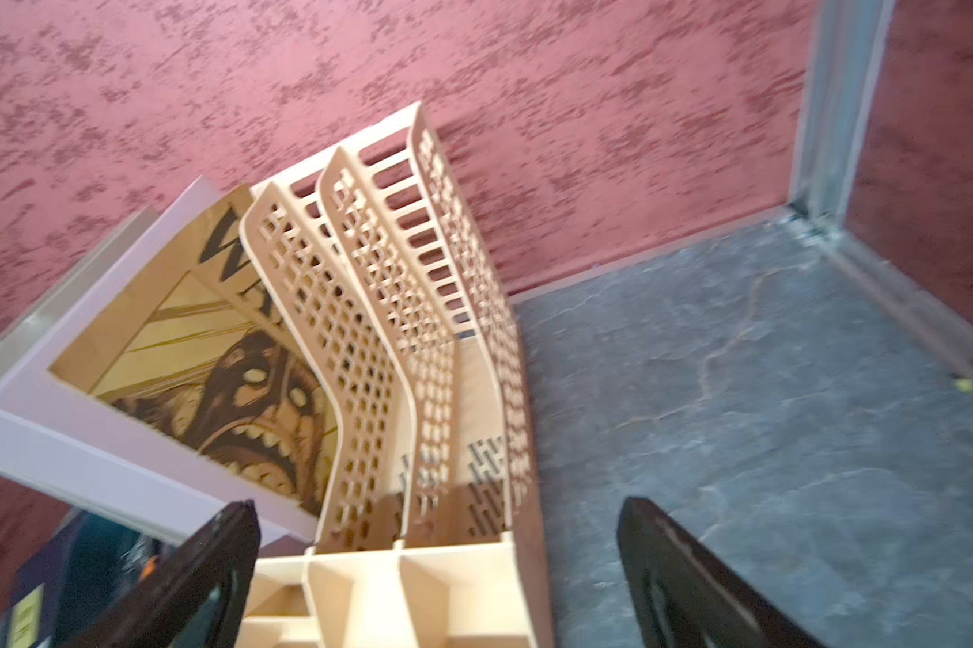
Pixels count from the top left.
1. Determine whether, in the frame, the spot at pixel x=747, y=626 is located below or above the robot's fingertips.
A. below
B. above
A. below
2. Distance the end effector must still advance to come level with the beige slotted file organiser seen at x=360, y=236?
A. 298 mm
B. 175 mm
A. 298 mm
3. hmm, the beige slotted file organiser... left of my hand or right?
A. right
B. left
B. left
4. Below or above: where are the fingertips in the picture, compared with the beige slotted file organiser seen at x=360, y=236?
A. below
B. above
A. below
